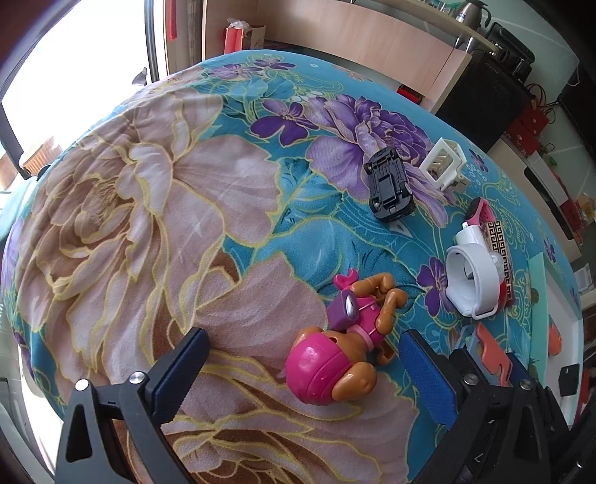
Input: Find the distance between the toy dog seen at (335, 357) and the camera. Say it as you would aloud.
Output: Nine centimetres
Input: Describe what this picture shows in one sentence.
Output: A gripper's dark jaws are open around a pink and brown toy figure lying on a blue cloth with large flowers, with a black toy car, a white object and other small items nearby.
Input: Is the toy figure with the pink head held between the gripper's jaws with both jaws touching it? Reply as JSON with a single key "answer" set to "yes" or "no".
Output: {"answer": "no"}
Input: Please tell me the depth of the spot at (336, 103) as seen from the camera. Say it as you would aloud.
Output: Twenty-three centimetres
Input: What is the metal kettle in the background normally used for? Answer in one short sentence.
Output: It is normally used for boiling water.
